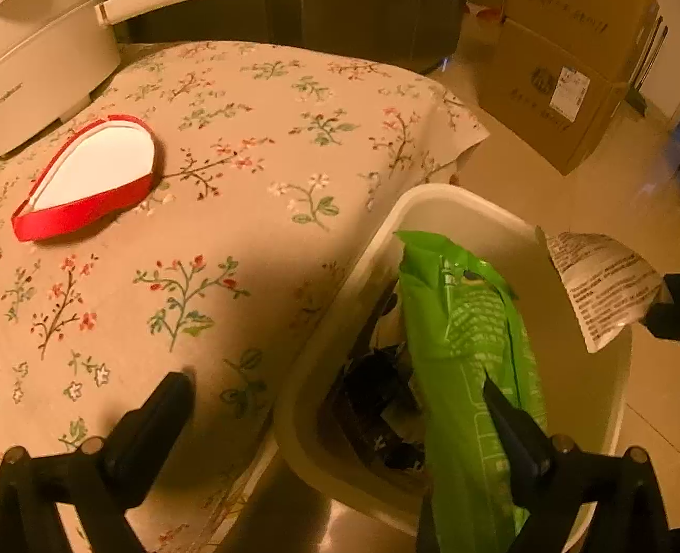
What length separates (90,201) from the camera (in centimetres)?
12.2

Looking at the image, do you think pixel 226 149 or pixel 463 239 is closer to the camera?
pixel 226 149

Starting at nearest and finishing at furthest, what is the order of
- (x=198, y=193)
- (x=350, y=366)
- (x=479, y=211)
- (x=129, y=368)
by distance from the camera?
(x=129, y=368), (x=198, y=193), (x=479, y=211), (x=350, y=366)

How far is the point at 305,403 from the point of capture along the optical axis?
0.563 feet

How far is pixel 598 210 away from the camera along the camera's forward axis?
24.42 inches

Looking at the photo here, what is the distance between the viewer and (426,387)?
10.6 centimetres

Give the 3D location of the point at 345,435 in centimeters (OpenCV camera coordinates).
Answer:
(0.6, 14.8, 27.6)

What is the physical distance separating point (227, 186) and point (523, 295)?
25.2cm

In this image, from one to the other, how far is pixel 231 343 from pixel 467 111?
273 millimetres

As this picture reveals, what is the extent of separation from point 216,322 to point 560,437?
0.12m

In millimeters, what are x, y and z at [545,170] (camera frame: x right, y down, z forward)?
(523, -269, 666)

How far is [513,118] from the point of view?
27.85 inches

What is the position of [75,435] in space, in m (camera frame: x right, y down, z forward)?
(-0.112, 0.067, 0.090)

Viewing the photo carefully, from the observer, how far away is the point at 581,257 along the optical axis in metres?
0.14

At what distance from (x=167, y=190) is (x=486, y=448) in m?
0.19

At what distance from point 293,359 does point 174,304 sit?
0.187ft

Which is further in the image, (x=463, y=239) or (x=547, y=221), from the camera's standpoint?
(x=547, y=221)

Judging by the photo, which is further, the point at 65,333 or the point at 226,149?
the point at 226,149

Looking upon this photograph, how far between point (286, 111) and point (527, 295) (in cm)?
24.6

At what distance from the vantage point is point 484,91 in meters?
0.74

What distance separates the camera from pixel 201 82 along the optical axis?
22.6 centimetres

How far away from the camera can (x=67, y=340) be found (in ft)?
0.36

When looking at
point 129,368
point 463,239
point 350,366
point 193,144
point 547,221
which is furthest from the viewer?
point 547,221
